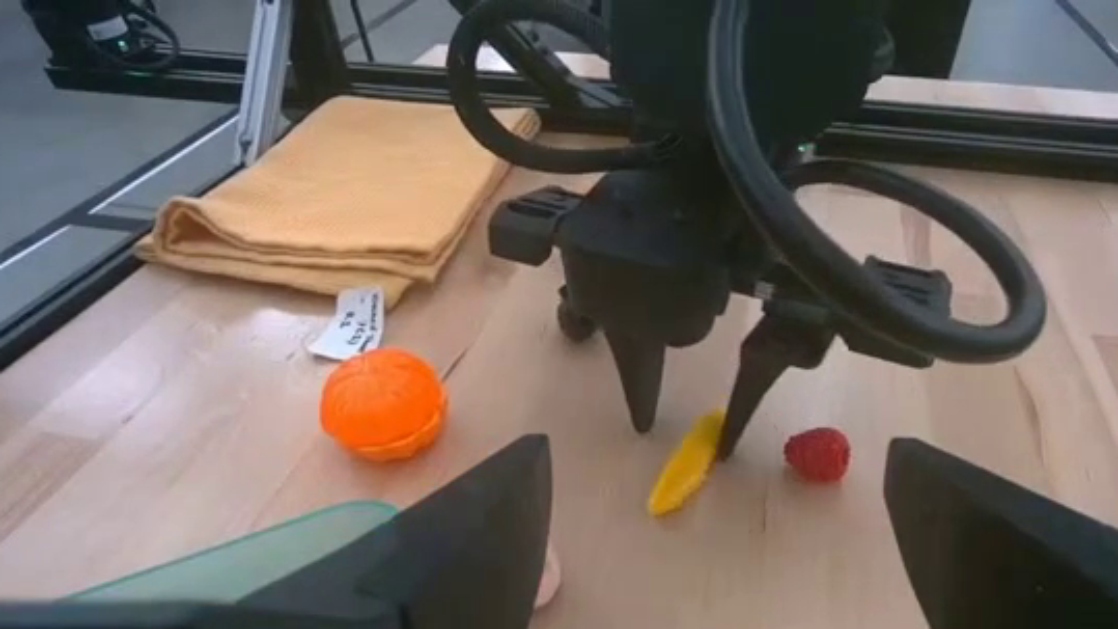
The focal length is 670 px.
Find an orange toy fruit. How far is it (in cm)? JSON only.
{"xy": [384, 395], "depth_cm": 28.7}
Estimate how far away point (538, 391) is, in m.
0.333
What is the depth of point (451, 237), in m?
0.400
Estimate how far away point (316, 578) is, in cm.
6.3
